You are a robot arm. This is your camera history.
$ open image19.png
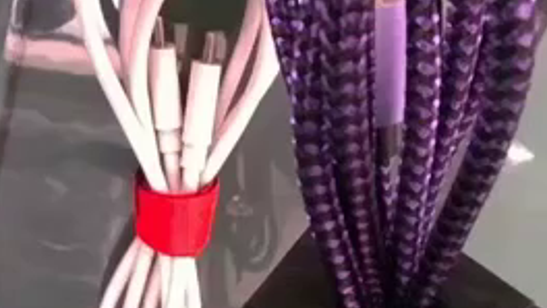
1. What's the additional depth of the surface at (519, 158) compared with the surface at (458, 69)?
10.6 centimeters
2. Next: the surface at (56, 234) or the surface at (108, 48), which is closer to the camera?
the surface at (108, 48)
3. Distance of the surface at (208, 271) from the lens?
17.9 centimeters
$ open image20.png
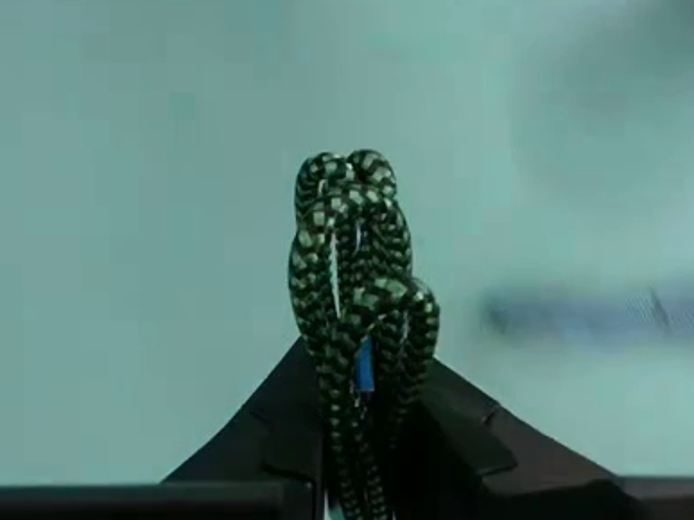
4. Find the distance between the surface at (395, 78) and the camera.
33.1 centimeters
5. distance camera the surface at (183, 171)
30.6 centimeters
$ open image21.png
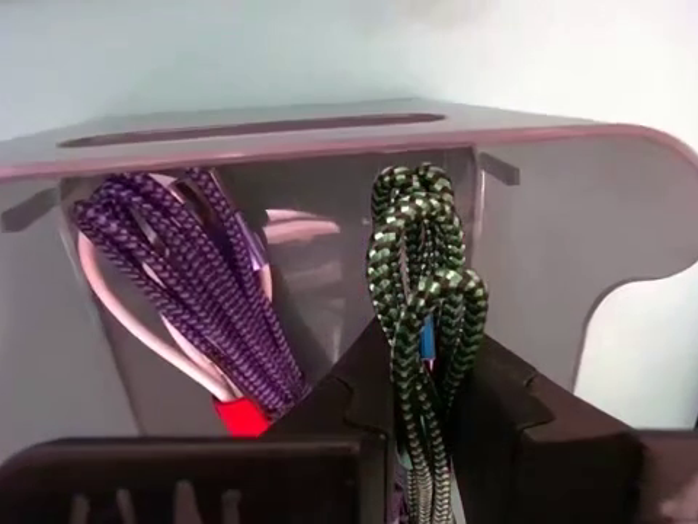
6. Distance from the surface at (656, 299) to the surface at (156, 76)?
18.1 centimeters
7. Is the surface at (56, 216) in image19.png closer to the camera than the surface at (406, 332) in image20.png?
no
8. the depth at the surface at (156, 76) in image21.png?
12.2 centimeters
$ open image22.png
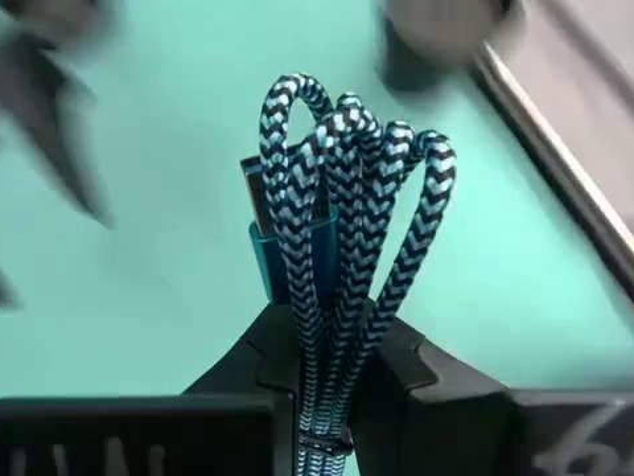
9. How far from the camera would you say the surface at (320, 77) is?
44.4 centimeters
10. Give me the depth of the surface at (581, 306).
39.6 centimeters
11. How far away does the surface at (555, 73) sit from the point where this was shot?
47.5 centimeters
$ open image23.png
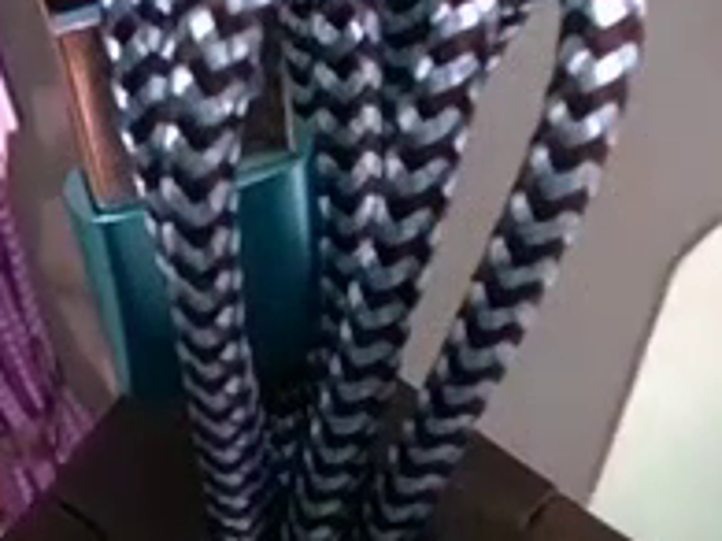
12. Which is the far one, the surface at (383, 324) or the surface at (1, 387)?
the surface at (1, 387)
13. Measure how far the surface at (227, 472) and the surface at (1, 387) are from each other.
8.8 centimeters
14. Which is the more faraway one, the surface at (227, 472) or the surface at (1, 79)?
the surface at (1, 79)
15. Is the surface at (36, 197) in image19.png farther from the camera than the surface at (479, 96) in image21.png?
yes
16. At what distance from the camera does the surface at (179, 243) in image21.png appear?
11.5 centimeters
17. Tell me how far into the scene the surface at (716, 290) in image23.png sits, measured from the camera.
23.5 centimeters
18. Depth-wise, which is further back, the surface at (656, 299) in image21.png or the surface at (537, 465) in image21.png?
the surface at (656, 299) in image21.png
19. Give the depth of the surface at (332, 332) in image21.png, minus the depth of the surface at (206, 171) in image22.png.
-24.6 centimeters
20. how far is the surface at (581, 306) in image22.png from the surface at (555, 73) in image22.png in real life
24.9 centimeters
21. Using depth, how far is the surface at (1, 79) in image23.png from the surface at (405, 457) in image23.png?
8.2 centimeters
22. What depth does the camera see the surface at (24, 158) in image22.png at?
39.1 centimeters
